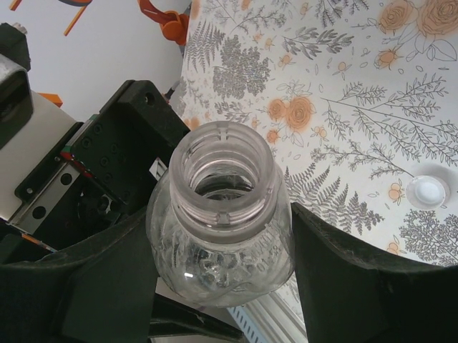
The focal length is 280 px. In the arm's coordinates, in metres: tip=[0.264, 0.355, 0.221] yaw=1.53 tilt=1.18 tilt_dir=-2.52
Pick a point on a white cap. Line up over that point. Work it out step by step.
White cap: pixel (428, 191)
Where the gripper would land: (407, 185)
Gap right in the image ≈ 0.019 m
Gap up in the image ≈ -0.002 m
Image right, in the arm's axes = (cos(yaw), sin(yaw)) = (cos(1.53), sin(1.53)) = (0.041, 0.999)
Image up, in the arm's axes = (-sin(yaw), cos(yaw)) = (-0.999, 0.041)
Move = gap right · image right + gap up · image up = 0.019 · (0.041, 0.999) + (-0.002) · (-0.999, 0.041) = (0.003, 0.019) m
Goal = tip + move = (0.264, 0.355) + (0.003, 0.019) = (0.267, 0.374) m
Distance to move = √(0.003² + 0.019²) = 0.019 m
Lined up already (within 0.02 m)? 0.019 < 0.02, so yes
